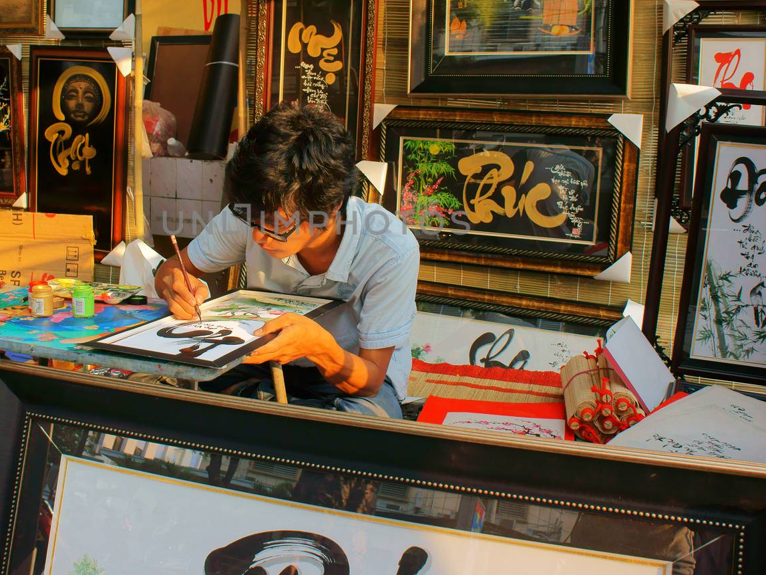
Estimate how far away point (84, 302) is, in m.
1.858
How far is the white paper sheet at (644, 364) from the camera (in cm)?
196.9
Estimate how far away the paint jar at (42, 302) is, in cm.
185.4
